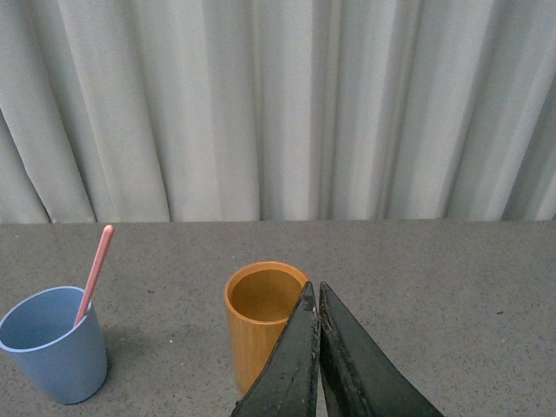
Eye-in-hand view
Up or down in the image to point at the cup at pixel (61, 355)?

Down.

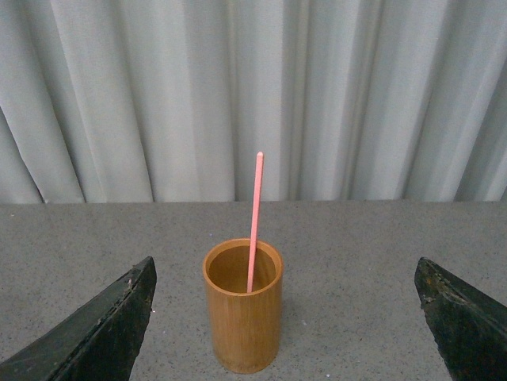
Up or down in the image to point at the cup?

Down.

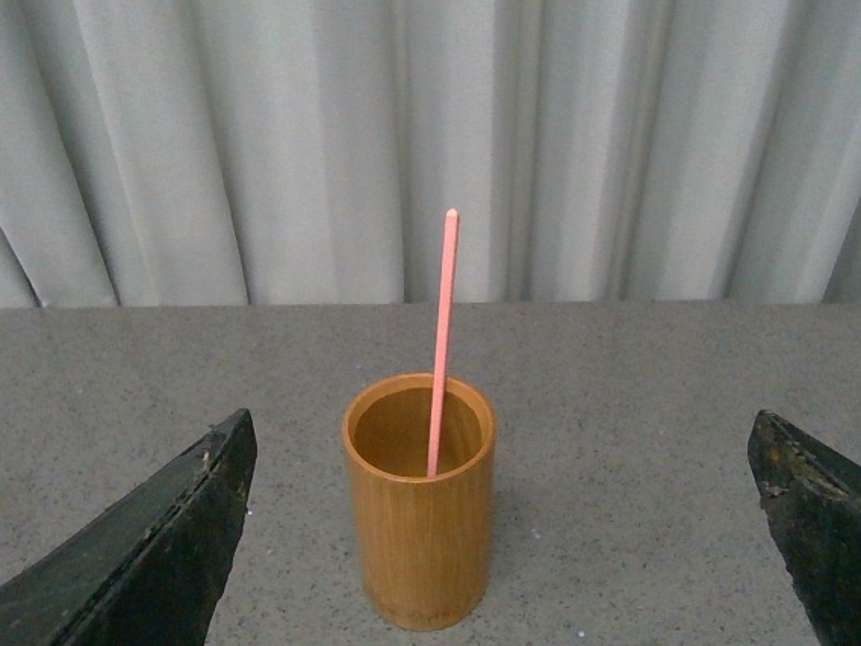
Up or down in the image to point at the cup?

Down.

